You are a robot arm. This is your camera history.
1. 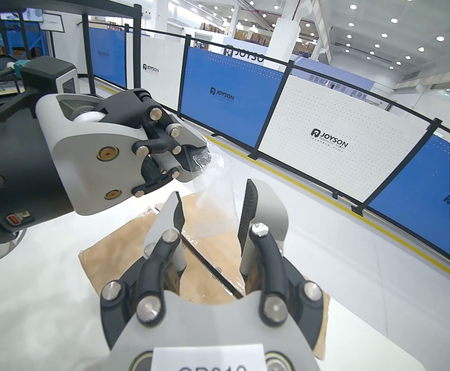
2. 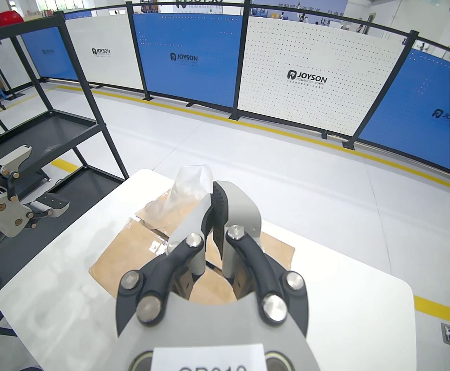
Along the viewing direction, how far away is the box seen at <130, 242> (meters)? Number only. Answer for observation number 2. 0.30
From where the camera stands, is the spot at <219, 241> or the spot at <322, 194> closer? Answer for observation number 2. spot at <219, 241>
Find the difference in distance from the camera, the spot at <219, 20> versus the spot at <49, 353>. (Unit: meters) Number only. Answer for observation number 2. 1.37
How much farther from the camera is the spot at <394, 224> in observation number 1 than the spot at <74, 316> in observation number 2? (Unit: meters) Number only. 1.49
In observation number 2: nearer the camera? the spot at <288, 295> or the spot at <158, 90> spot at <288, 295>
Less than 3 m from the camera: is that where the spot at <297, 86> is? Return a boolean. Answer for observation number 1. true
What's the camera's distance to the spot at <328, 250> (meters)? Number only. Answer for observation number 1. 1.36
